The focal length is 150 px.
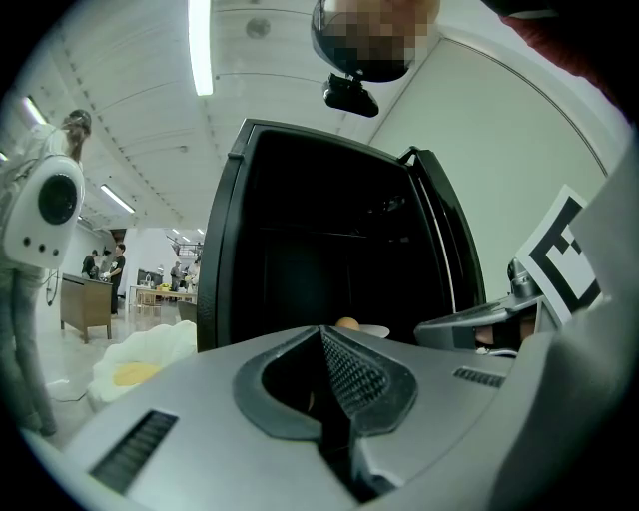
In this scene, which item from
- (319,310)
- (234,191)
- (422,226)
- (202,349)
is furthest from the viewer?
(319,310)

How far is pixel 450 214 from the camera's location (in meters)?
0.225

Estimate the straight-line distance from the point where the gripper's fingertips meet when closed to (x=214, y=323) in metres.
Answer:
0.124

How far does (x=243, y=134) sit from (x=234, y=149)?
0.146 ft

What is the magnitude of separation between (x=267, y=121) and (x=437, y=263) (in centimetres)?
42.4

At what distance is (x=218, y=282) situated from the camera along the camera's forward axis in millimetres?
145

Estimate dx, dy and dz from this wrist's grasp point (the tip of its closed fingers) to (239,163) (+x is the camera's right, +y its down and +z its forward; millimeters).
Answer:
(-126, -187, 78)

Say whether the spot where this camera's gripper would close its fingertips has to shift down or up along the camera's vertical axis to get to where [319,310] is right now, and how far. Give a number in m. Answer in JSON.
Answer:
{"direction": "down", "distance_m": 0.139}

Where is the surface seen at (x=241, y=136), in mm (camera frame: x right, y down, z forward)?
(-133, -200, 201)

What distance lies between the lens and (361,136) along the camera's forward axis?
3.268 m

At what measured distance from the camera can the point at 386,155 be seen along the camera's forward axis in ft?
0.997

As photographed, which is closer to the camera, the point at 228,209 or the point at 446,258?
the point at 228,209

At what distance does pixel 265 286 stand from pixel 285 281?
6.6 centimetres

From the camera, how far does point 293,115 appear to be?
272.4cm

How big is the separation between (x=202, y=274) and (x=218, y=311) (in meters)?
0.045

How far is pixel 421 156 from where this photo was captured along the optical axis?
0.916 feet

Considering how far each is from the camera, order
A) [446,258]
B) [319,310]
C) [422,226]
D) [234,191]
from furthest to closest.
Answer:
[319,310] > [422,226] > [446,258] > [234,191]

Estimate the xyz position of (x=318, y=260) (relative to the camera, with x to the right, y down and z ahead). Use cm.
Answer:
(-0.4, 2.9, 52.9)

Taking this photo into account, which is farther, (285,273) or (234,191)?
(285,273)

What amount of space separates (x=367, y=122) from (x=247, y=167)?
4310 mm

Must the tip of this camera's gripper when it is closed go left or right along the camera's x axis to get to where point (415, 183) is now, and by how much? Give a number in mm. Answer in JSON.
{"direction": "right", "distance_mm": 215}

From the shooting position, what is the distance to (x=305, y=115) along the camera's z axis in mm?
2755

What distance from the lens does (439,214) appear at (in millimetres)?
242

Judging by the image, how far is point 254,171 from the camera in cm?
21.6

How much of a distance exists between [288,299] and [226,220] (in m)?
0.355

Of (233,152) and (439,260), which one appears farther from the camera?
(439,260)

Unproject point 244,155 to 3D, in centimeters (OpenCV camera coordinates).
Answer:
(-11.5, -15.1, 19.3)
